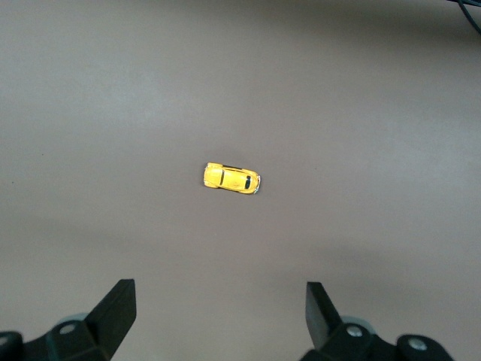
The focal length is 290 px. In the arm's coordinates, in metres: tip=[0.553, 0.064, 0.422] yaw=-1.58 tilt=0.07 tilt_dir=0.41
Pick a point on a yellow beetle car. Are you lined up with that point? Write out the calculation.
Yellow beetle car: pixel (219, 176)
Going straight down, the gripper lands at: (241, 200)
Offset right in the image ≈ -0.038 m
Offset up in the image ≈ 0.049 m
Image right, in the arm's axes = (cos(yaw), sin(yaw)) = (cos(-1.58), sin(-1.58)) = (-0.009, -1.000)
Image up, in the arm's axes = (-sin(yaw), cos(yaw)) = (1.000, -0.009)
Move = offset right · image right + offset up · image up = -0.038 · (-0.009, -1.000) + 0.049 · (1.000, -0.009) = (0.049, 0.038) m
Target = tip + move = (0.553, 0.064) + (0.049, 0.038) = (0.602, 0.102) m
Distance to move = √(0.049² + 0.038²) = 0.062 m
Lined up (within 0.02 m)? 0.062 ≥ 0.02, so no
